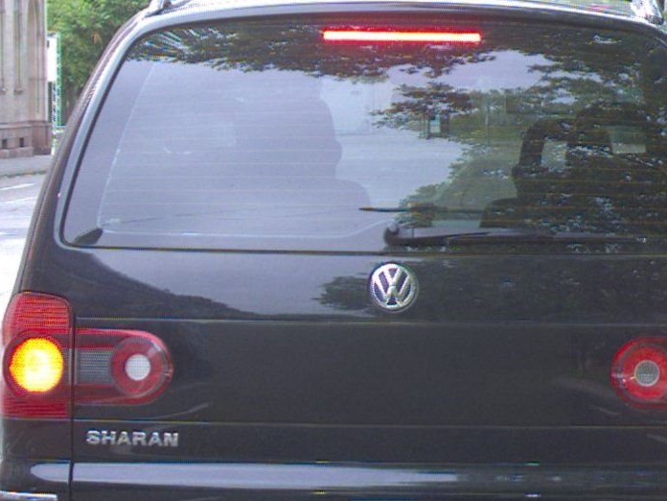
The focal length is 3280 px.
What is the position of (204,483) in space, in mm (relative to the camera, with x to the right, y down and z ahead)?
(-250, 451, 6483)

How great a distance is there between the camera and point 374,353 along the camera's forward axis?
21.3ft

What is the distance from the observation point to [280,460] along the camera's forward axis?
21.4 ft

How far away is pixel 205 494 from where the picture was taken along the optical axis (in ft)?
21.3

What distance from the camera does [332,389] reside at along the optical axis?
21.4 ft

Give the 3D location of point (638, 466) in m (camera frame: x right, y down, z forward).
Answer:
(0.60, 0.42, 6.43)

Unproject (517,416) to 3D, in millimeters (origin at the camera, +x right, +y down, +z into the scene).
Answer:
(365, 325, 6506)

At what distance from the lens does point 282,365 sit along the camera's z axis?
656 cm

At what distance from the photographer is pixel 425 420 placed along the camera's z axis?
6456 mm

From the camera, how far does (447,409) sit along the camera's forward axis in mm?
6474

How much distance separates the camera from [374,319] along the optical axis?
21.2ft

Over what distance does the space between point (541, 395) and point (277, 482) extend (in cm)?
54

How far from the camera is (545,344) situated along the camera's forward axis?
6.48 m
